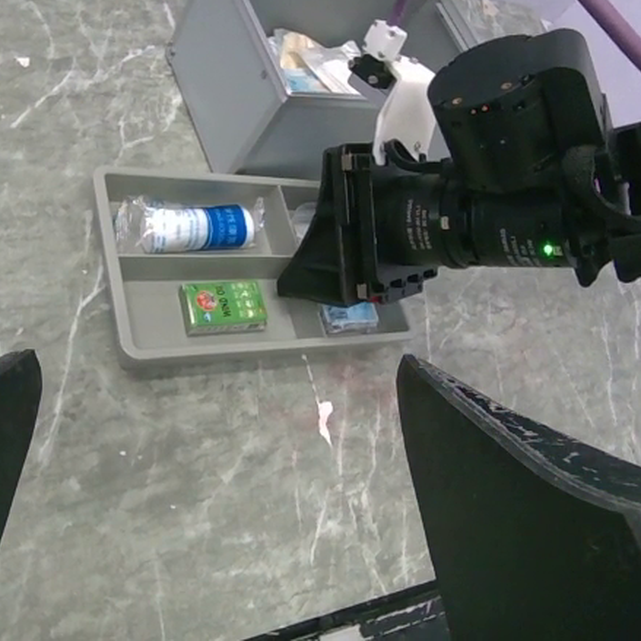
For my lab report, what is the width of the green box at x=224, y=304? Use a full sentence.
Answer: The estimated width of the green box at x=224, y=304 is 3.7 centimetres.
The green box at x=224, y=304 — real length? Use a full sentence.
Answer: Based on the photo, the length of the green box at x=224, y=304 is estimated at 5.9 centimetres.
